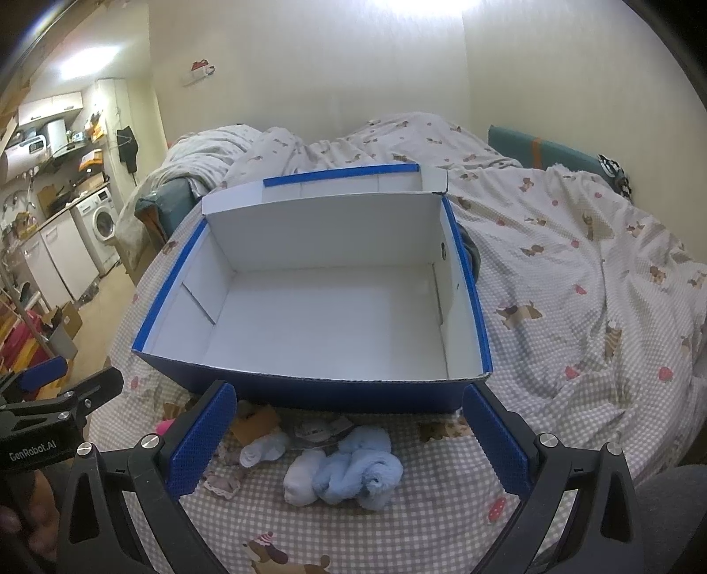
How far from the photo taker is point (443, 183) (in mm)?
307

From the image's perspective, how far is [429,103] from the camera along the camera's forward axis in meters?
1.348

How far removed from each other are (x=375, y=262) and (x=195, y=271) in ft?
0.846

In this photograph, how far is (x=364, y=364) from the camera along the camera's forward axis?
0.308 metres

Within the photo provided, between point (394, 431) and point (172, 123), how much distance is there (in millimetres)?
2037

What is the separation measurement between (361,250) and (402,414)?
229 mm

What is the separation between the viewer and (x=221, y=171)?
75.7 centimetres

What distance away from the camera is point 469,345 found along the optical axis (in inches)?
8.35

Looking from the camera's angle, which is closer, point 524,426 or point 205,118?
point 524,426

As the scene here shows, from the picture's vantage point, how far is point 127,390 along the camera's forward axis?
0.294 metres

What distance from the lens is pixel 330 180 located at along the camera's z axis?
520 mm

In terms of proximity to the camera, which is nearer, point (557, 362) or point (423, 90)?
point (557, 362)

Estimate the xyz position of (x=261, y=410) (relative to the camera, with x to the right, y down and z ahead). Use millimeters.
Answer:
(-88, 103, 244)

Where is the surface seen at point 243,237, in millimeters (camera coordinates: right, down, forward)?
(-159, -102, 372)

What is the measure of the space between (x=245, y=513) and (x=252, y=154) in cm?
112.6

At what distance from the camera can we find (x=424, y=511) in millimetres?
165
